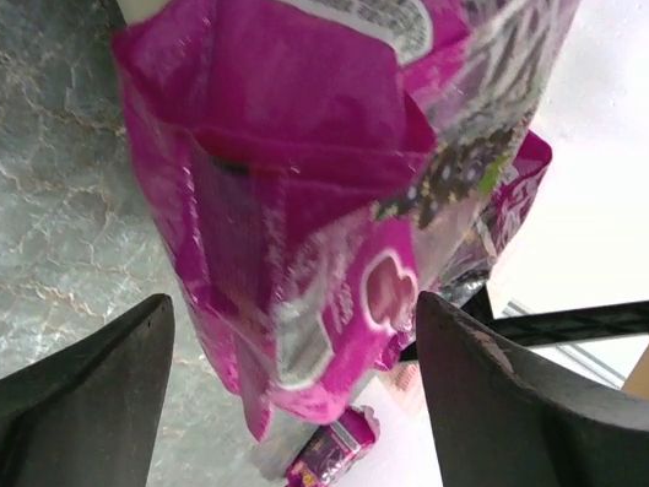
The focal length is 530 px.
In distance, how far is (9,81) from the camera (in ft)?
0.40

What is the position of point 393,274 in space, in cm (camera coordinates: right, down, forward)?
(2.0, 0.9, 16.0)

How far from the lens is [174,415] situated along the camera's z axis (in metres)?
0.32

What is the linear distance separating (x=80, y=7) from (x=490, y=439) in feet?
0.43

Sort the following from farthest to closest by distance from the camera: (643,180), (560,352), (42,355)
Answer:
(560,352)
(643,180)
(42,355)

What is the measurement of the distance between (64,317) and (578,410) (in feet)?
0.56

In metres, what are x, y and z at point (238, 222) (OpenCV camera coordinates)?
(-0.018, -0.004, 0.108)

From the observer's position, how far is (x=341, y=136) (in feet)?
0.33

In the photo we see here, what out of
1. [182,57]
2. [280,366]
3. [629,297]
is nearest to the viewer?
[182,57]

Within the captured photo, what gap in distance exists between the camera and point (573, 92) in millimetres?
630

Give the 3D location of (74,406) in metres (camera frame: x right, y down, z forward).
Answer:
(-0.040, 0.026, 0.083)

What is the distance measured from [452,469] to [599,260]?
0.78 meters

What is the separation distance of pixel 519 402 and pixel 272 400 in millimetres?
82

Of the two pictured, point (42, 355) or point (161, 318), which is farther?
point (42, 355)

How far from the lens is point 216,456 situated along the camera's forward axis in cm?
44.0

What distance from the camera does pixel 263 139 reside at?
0.321 feet

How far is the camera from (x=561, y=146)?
699 millimetres

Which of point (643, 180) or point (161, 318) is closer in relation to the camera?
point (161, 318)

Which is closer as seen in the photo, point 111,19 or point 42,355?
point 111,19

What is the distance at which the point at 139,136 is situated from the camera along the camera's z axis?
0.386 feet

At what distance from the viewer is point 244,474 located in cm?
56.1

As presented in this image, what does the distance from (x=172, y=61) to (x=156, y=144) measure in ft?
0.06

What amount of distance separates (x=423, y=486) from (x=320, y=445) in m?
0.23
